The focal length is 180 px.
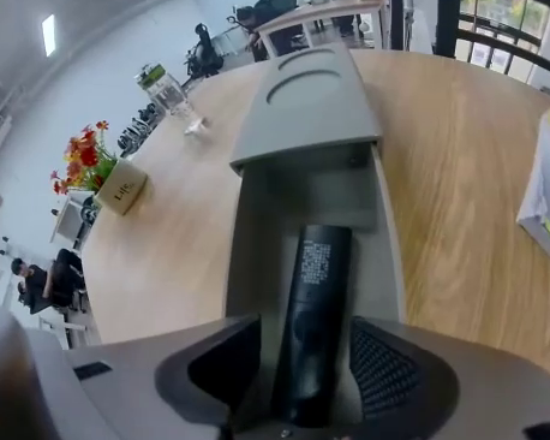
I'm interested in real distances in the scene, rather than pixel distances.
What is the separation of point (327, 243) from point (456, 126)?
0.227 m

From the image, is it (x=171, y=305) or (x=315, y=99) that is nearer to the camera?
(x=315, y=99)

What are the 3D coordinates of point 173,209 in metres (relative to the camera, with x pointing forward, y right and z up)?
(0.283, -0.165, 0.018)

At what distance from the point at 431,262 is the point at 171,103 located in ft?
1.646

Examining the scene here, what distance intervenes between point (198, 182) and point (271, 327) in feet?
0.789

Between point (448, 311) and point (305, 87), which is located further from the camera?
point (305, 87)

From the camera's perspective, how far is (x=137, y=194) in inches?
15.11

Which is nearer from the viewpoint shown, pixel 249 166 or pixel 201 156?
pixel 249 166

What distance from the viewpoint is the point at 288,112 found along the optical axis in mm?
151

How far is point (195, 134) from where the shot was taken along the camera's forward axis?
38.4 cm

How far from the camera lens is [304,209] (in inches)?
6.62

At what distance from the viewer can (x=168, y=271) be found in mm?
228

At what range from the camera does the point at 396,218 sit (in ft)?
0.451

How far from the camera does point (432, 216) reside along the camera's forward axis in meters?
0.123

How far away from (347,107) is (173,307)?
0.911ft

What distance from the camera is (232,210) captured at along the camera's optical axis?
22.2 centimetres

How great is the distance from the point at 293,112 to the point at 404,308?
0.171 metres

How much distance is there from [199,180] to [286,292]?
22.6 centimetres

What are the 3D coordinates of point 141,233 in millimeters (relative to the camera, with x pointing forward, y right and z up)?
(304, -248, -22)

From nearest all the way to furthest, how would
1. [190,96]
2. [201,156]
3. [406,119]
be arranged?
1. [406,119]
2. [201,156]
3. [190,96]

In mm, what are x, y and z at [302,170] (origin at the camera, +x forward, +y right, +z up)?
(168, 25, 48)

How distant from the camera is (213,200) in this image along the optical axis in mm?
247

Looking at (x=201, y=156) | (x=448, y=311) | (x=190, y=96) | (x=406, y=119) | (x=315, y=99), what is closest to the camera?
(x=448, y=311)
